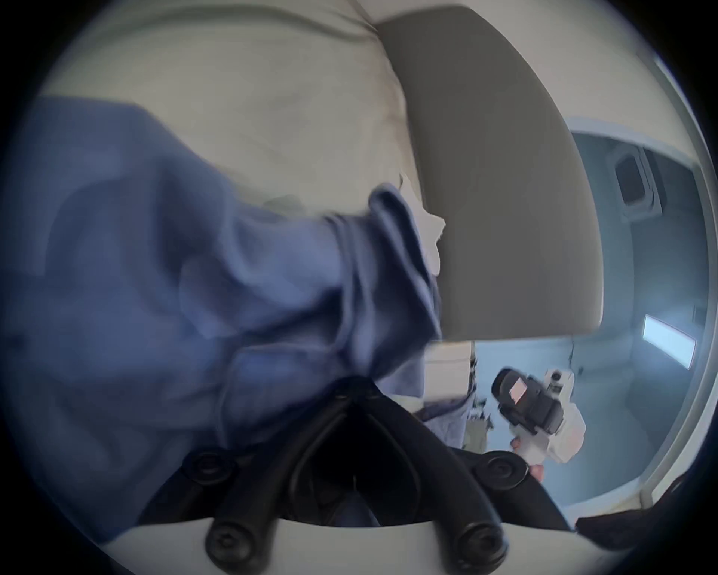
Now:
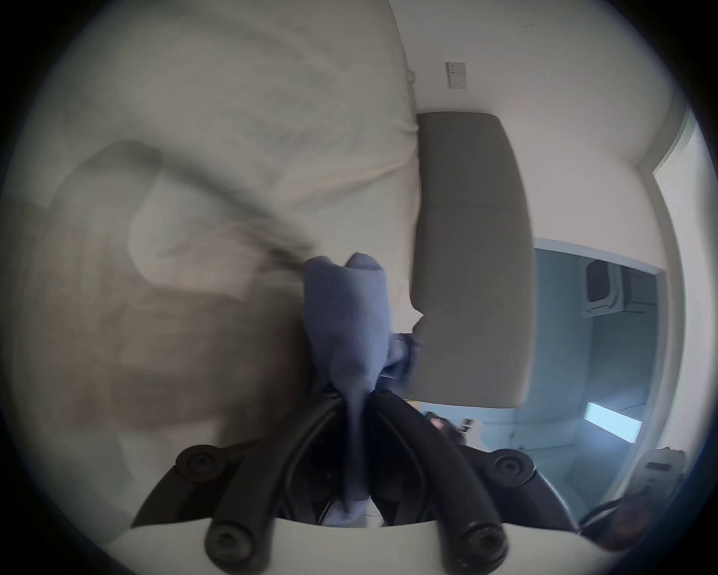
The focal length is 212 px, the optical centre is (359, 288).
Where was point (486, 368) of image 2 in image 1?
[543, 281]
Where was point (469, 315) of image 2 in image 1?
[503, 211]
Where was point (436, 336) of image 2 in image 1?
[466, 249]
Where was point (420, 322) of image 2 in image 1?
[445, 235]
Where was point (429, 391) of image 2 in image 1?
[473, 327]
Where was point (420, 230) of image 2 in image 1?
[406, 122]
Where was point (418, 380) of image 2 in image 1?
[455, 315]
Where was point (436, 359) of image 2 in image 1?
[473, 281]
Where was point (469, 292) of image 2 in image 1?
[494, 180]
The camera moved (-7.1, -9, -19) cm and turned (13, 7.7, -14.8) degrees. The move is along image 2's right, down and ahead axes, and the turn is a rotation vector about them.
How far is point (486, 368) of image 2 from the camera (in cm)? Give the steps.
In image 1: (543, 281)
Lens distortion: too large to triangulate
Depth by eye ≈ 60.3 cm
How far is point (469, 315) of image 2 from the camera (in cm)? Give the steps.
In image 1: (503, 211)
Lens distortion: too large to triangulate
Depth by eye ≈ 66.3 cm
